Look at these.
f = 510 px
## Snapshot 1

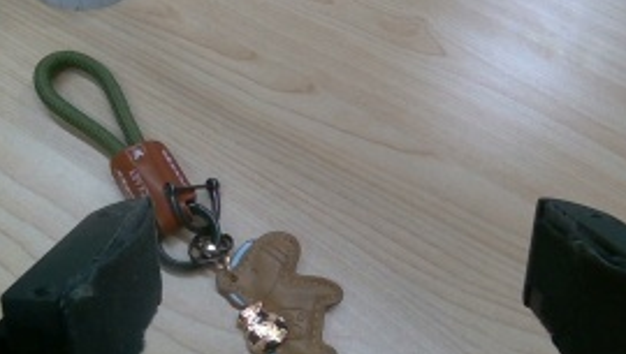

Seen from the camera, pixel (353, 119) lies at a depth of 24 cm.
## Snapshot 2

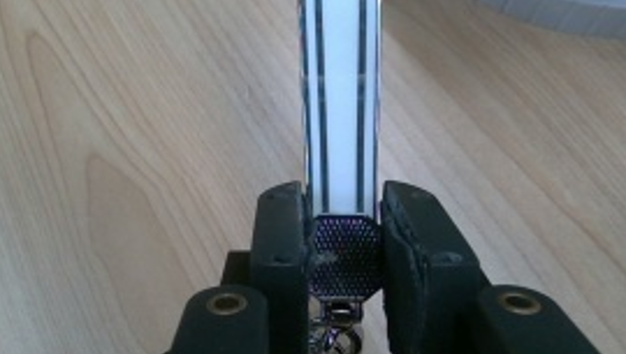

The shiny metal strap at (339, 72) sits 9 cm from the camera.
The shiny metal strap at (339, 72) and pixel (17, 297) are 13 cm apart.
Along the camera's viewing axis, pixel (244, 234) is 16 cm out.
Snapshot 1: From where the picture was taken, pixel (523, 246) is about 22 cm away.
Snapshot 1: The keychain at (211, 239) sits 20 cm from the camera.
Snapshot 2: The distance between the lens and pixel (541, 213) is 16 cm.
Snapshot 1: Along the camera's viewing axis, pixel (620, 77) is 28 cm out.
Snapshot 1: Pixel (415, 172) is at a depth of 23 cm.
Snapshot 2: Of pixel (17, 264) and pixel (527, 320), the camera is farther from pixel (17, 264).
